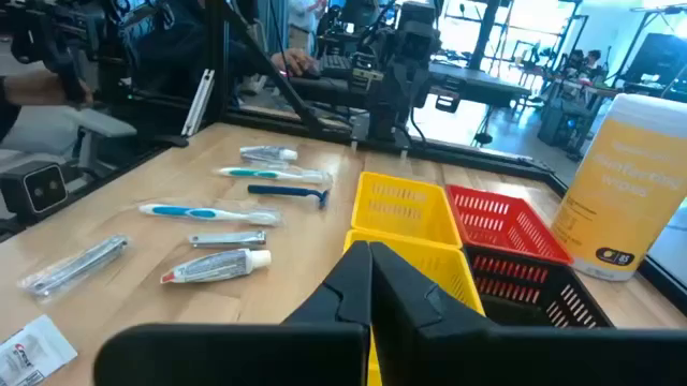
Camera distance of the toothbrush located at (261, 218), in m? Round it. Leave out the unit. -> 0.42
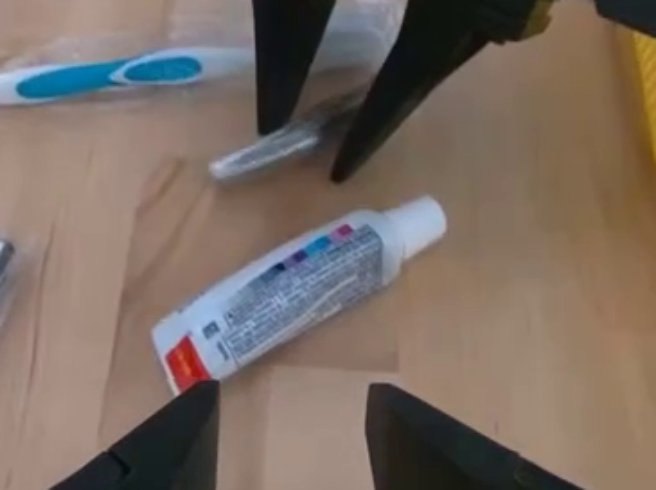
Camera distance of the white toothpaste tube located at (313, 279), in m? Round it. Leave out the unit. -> 0.17
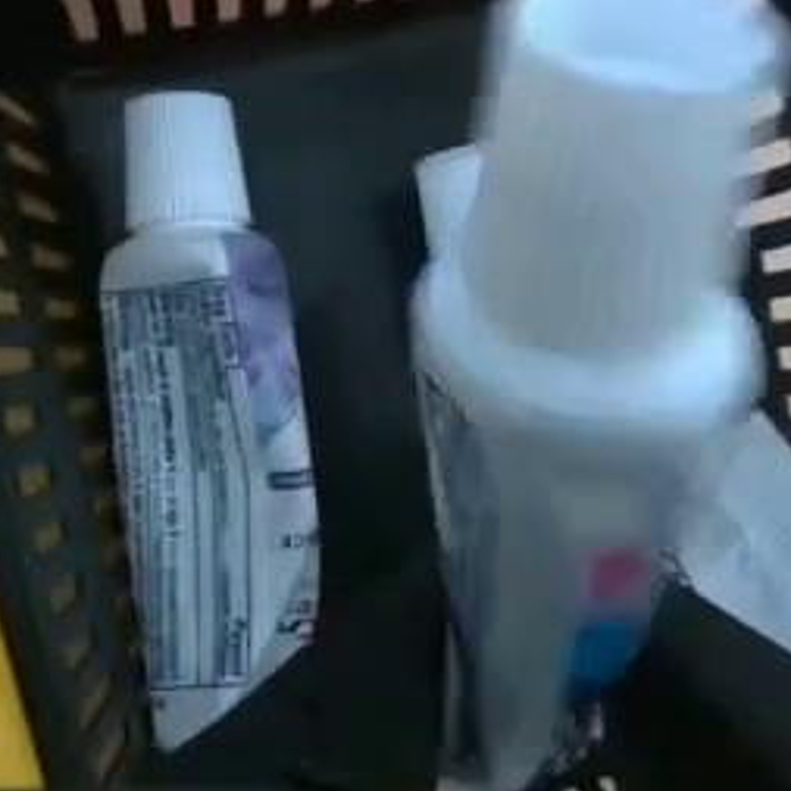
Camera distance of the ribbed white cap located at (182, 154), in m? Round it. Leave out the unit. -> 0.14
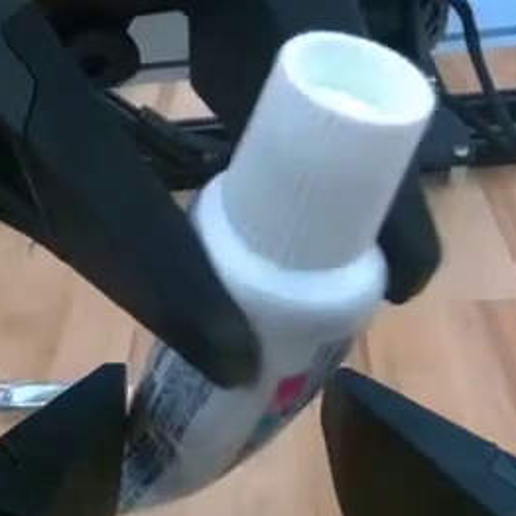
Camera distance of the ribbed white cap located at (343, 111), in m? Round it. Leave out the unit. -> 0.06
